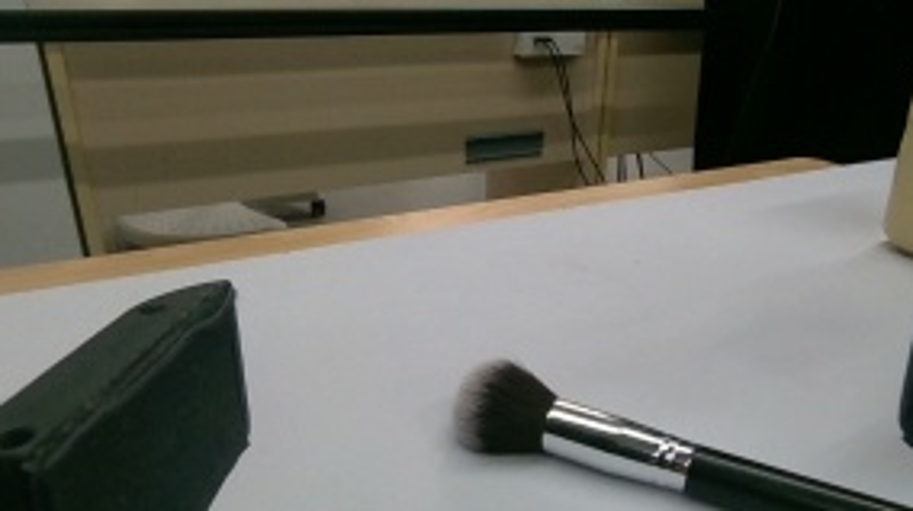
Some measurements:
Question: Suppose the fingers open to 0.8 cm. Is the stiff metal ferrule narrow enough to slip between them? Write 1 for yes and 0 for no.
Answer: 0

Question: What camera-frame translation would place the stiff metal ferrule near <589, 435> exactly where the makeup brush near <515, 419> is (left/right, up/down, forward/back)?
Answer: Left: 2.6 cm, up: 0.5 cm, forward: 0.5 cm

